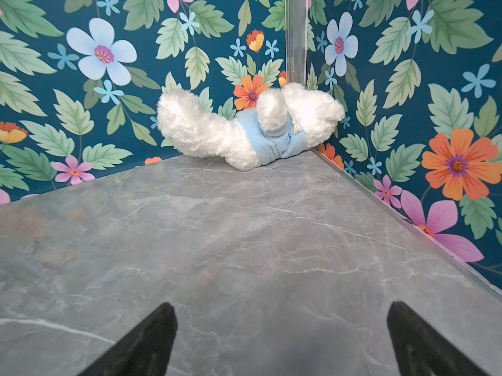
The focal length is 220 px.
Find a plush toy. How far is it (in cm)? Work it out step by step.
Position in the image: (293, 118)
Endpoints: (162, 133), (338, 122)
Apparent span = sqrt((338 - 162)^2 + (133 - 122)^2) = 176 px
Real span: about 27.8 cm
Distance = focal length * real span / apparent span = 220 * 27.8 / 176 = 34.8 cm
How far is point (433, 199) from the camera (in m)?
0.31
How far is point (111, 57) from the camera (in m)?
0.35
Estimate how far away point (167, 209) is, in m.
0.34
